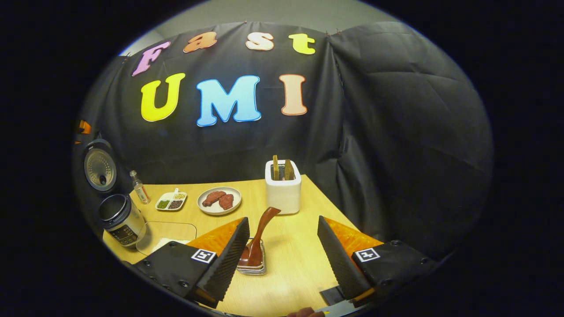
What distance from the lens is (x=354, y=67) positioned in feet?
2.130

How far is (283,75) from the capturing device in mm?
702

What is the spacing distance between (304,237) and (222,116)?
28.96 inches

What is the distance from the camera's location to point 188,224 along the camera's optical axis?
0.396 m

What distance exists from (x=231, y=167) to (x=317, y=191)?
48.7 cm

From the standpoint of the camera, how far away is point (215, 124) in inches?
26.82

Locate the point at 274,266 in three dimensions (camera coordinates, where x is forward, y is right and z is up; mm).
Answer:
(267, -20, -308)

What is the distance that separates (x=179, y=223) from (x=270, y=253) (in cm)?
37.7

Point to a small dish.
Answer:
(252,266)

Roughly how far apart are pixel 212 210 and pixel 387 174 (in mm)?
918

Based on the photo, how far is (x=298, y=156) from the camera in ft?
2.865

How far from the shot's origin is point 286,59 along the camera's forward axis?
67.3cm

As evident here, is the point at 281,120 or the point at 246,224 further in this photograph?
the point at 281,120

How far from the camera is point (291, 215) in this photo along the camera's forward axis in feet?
1.582

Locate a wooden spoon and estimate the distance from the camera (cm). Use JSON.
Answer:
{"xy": [255, 242], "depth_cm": 25.6}

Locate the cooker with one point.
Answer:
(118, 216)

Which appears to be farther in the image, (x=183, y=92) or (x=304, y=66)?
(x=304, y=66)

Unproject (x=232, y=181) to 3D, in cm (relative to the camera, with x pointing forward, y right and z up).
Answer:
(79.4, -29.4, -13.0)

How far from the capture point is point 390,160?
61.6 centimetres

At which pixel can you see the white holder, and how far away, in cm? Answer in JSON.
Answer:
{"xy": [283, 190], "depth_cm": 44.8}
